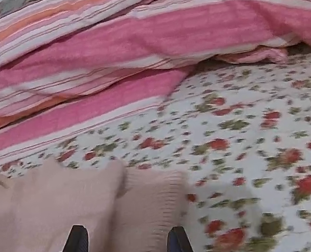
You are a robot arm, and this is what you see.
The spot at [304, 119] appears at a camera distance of twenty-six centimetres.
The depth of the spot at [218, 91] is thirty-seven centimetres.
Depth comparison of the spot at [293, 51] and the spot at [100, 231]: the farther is the spot at [293, 51].
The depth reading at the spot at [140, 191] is twenty-one centimetres.
